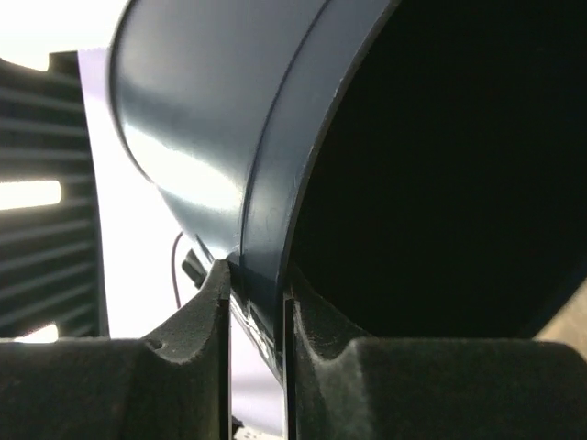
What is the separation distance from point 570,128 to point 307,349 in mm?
194

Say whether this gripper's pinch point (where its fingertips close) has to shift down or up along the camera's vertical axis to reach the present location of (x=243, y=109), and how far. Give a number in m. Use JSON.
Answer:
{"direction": "up", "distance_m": 0.049}

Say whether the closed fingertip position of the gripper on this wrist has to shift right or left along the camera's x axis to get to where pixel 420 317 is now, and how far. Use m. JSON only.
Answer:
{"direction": "right", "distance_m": 0.081}

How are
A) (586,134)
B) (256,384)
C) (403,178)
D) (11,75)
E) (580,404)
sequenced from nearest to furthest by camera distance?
(580,404), (586,134), (403,178), (256,384), (11,75)

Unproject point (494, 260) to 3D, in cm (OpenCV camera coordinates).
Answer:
(10.8, 2.2, 22.0)

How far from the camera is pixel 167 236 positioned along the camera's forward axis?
1079 mm

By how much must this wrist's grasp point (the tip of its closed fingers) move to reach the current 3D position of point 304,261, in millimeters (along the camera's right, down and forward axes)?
(18, 6, 78)

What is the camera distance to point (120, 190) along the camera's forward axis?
110.5cm

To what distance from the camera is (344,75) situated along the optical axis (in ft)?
0.305

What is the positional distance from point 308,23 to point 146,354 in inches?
3.56

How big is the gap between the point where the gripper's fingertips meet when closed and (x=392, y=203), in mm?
114

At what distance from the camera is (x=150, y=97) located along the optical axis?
0.142 m

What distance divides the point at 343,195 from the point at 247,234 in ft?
0.408

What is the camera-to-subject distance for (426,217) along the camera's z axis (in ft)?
0.762

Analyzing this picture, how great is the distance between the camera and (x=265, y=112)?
0.107 meters

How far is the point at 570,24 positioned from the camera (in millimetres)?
176

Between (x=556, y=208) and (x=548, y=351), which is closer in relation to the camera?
(x=548, y=351)

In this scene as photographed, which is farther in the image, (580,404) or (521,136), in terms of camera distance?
(521,136)

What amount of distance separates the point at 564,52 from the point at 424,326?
0.472 feet

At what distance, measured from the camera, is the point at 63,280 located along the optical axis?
2.377 m

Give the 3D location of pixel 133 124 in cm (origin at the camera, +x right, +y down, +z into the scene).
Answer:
(-6.6, -3.9, 15.8)

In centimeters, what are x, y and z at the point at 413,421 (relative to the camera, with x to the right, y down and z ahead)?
(0.9, 1.6, 3.1)

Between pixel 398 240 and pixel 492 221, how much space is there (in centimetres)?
5.0

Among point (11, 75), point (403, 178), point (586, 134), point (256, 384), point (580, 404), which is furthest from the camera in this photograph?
point (11, 75)

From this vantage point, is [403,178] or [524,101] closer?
[524,101]

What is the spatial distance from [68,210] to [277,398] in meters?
2.047

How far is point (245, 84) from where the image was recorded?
0.366 ft
